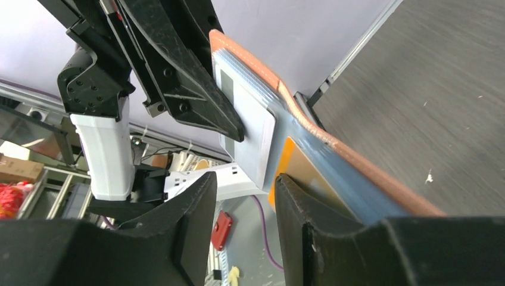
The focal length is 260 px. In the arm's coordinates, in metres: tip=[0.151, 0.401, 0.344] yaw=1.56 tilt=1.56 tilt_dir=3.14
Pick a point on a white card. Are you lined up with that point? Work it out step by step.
White card: pixel (247, 116)
Spot straight below the gripper: (481, 262)
Gap right in the image ≈ 0.017 m (measured in the arm's xy plane; from this camera angle, the point appears left of the landing spot)
Gap up in the image ≈ 0.030 m
Image right, in the arm's axes = (cos(yaw), sin(yaw)) = (cos(1.56), sin(1.56)) = (0.011, 1.000)
Image up, in the arm's axes = (-sin(yaw), cos(yaw)) = (-1.000, 0.011)
Move = gap right · image right + gap up · image up = 0.017 · (0.011, 1.000) + 0.030 · (-1.000, 0.011) = (-0.030, 0.017) m
Target = tip + move = (0.151, 0.401) + (-0.030, 0.017) = (0.121, 0.418) m
Length of the move = √((-0.030)² + 0.017²) = 0.034 m
Lined up (within 0.02 m)? 0.034 ≥ 0.02, so no
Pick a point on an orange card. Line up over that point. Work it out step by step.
Orange card: pixel (284, 162)
Spot straight below the gripper: (481, 262)
Gap right in the image ≈ 0.020 m (measured in the arm's xy plane; from this camera angle, the point appears left of the landing spot)
Gap up in the image ≈ 0.004 m
Image right, in the arm's axes = (cos(yaw), sin(yaw)) = (cos(1.56), sin(1.56)) = (0.011, 1.000)
Image up, in the arm's axes = (-sin(yaw), cos(yaw)) = (-1.000, 0.011)
Move = gap right · image right + gap up · image up = 0.020 · (0.011, 1.000) + 0.004 · (-1.000, 0.011) = (-0.004, 0.020) m
Target = tip + move = (0.151, 0.401) + (-0.004, 0.020) = (0.147, 0.421) m
Length of the move = √((-0.004)² + 0.020²) = 0.02040 m
Lined up to begin with (within 0.02 m)? 0.02040 ≥ 0.02, so no
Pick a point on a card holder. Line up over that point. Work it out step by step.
Card holder: pixel (333, 152)
Spot straight below the gripper: (481, 262)
Gap right in the image ≈ 0.054 m (measured in the arm's xy plane; from this camera angle, the point appears left of the landing spot)
Gap up in the image ≈ -0.011 m (measured in the arm's xy plane; from this camera angle, the point appears above the landing spot)
Image right, in the arm's axes = (cos(yaw), sin(yaw)) = (cos(1.56), sin(1.56)) = (0.011, 1.000)
Image up, in the arm's axes = (-sin(yaw), cos(yaw)) = (-1.000, 0.011)
Move = gap right · image right + gap up · image up = 0.054 · (0.011, 1.000) + (-0.011) · (-1.000, 0.011) = (0.012, 0.054) m
Target = tip + move = (0.151, 0.401) + (0.012, 0.054) = (0.163, 0.455) m
Length of the move = √(0.012² + 0.054²) = 0.055 m
Lined up to begin with (within 0.02 m)? 0.055 ≥ 0.02, so no
